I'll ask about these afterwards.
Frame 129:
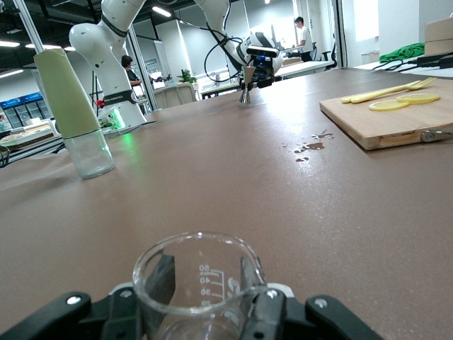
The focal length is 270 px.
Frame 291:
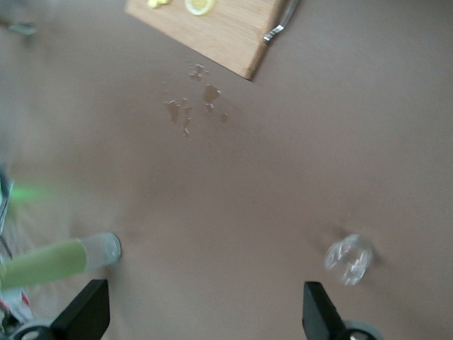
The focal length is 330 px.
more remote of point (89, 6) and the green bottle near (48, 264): Point (89, 6)
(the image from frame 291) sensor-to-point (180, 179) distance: 63.3 cm
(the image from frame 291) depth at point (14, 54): 101.3 cm
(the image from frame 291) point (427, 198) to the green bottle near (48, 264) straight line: 63.4 cm
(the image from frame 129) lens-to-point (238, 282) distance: 15.1 cm
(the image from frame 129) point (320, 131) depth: 46.6 cm
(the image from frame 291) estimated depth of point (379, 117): 42.5 cm
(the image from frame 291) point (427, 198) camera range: 39.7 cm
